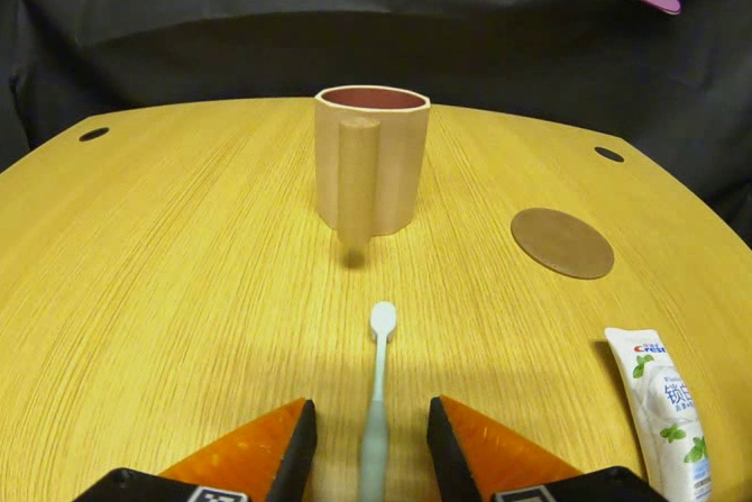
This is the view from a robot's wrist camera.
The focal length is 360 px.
<question>To centre the toothpaste tube in the shot, which way should the camera pan, right or left?
[1] left
[2] right</question>
<answer>2</answer>
<question>When the toothpaste tube and the cup are slid together sideways, which edge of the toothpaste tube makes contact, left or right?
[1] right
[2] left</question>
<answer>2</answer>
<question>If you slide a card upward over the picture from the bottom, which of the cup or the toothpaste tube disappears later?
[1] the toothpaste tube
[2] the cup</question>
<answer>2</answer>
